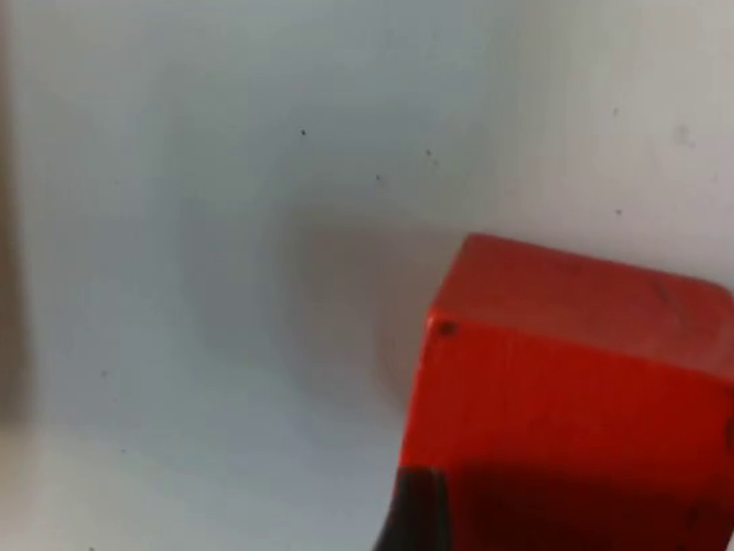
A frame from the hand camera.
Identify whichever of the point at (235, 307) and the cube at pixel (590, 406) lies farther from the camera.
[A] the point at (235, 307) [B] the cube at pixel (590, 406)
[A]

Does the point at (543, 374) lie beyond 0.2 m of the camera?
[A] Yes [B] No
[B]

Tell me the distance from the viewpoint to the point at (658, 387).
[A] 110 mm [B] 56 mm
[A]

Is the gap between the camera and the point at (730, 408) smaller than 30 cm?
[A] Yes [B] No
[A]

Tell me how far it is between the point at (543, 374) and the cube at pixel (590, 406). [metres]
0.008 m

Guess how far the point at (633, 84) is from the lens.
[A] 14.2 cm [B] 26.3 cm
[A]

